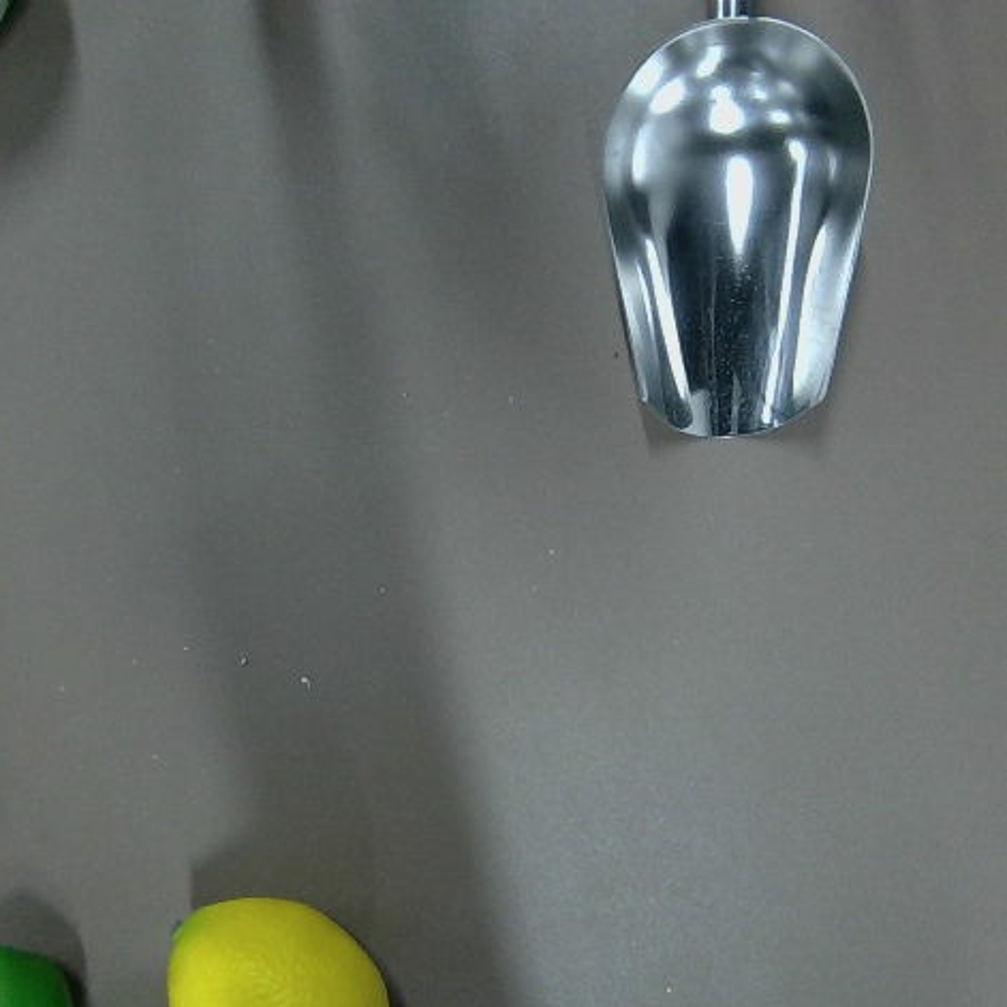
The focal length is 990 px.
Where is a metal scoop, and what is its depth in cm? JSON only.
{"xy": [736, 169], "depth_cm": 36.2}
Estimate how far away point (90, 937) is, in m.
0.410
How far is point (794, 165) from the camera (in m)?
0.358
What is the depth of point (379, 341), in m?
0.402
